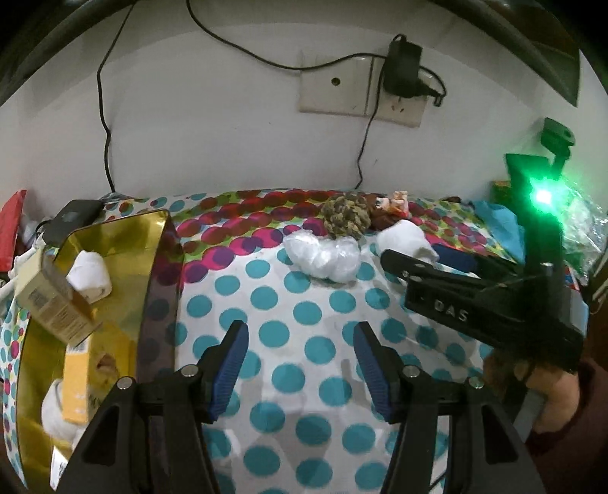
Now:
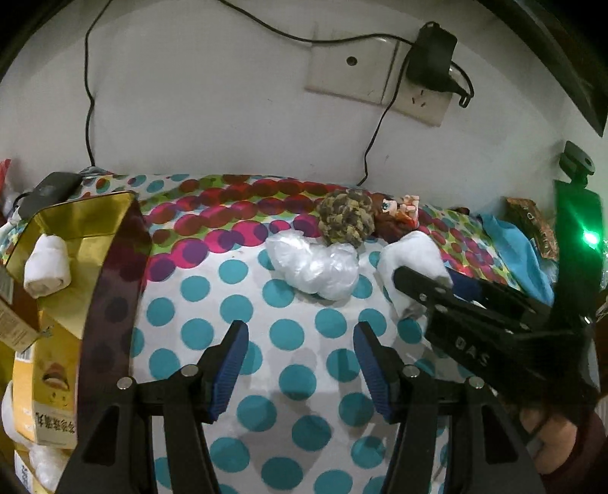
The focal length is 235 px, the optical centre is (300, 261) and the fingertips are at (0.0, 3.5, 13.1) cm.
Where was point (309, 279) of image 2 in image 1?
[320, 266]
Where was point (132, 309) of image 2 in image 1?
[173, 307]
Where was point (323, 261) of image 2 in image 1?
[331, 250]
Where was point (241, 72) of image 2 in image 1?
[242, 100]
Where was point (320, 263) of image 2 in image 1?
[328, 252]
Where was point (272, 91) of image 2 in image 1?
[270, 115]
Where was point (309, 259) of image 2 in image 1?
[319, 250]
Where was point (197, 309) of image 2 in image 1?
[231, 300]
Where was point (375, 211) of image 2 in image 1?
[370, 208]
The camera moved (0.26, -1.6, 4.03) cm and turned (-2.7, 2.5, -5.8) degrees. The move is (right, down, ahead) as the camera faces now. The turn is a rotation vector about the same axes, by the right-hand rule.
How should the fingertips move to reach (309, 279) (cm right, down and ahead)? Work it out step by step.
Same point in image 1: (320, 266)
Lens distortion: small
With the camera's turn undone = (320, 266) rotated by (2.7, -2.5, 5.8) degrees = (310, 256)
Shift in y = 256 − 279 = -23 px
Pixels from centre = 256 − 261 = -5 px
Depth = (focal length × move down − pixels from centre × move ahead) ÷ shift = (235 × (-1.6) − (-5) × 4.03) ÷ (-23) = (-376 − (-20.15)) ÷ (-23) = -355.85 ÷ (-23) = 15.5 cm
Right of the camera = (x − centre x) × depth ÷ focal length = (309 − 300) × 15.5 ÷ 235 = 0.6 cm
Down from the camera = (y − centre y) × depth ÷ focal length = (279 − 261) × 15.5 ÷ 235 = 1.2 cm
Offset = (right, down, depth) − fingertips = (0.6, 1.2, 15.5) − (0.0, 3.5, 13.1) = (0.6, -2.3, 2.4) cm
Would the fingertips close on that exact spot? no
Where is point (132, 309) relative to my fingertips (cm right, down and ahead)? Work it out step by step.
Same point in image 1: (173, 307)
Lens distortion: too large to triangulate
Depth ≈ 13.8 cm
Right of the camera ≈ -12.3 cm
Down from the camera ≈ 3.5 cm
Offset = (right, down, depth) − fingertips = (-12.3, 3.5, 13.8) − (0.0, 3.5, 13.1) = (-12.3, 0.0, 0.7) cm
Would the fingertips close on that exact spot? no
